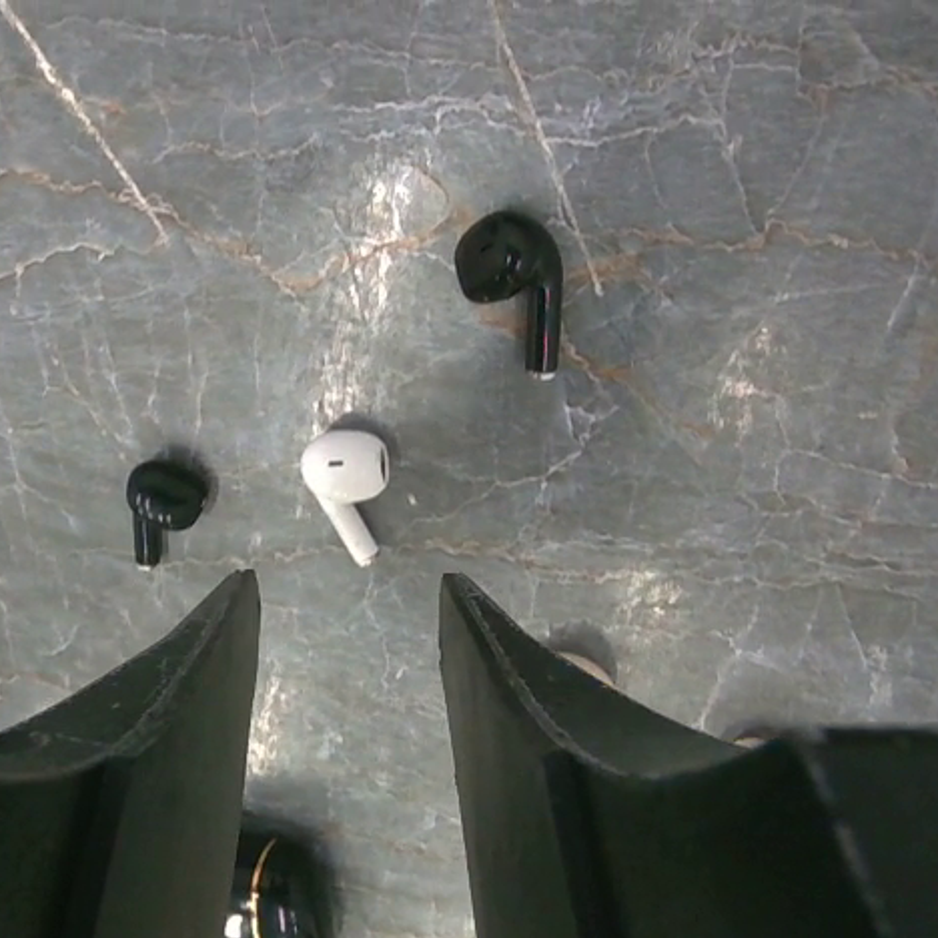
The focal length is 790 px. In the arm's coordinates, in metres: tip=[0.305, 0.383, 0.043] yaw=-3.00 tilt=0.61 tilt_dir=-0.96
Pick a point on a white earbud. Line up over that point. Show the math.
White earbud: at (343, 461)
Spot straight below the gripper: (387, 535)
Offset right in the picture ≈ -0.006 m
Offset up in the picture ≈ 0.020 m
Picture right, in the arm's axes = (cos(yaw), sin(yaw)) = (cos(-3.00), sin(-3.00)) = (-0.990, -0.141)
Picture up, in the arm's axes = (-sin(yaw), cos(yaw)) = (0.141, -0.990)
Move = offset right × picture right + offset up × picture up = -0.006 × (-0.990, -0.141) + 0.020 × (0.141, -0.990) = (0.009, -0.019) m
Target = tip + move = (0.305, 0.383) + (0.009, -0.019) = (0.314, 0.364) m
Length of the move = √(0.009² + (-0.019)²) = 0.021 m
Already lined up (within 0.02 m)? 0.021 ≥ 0.02, so no
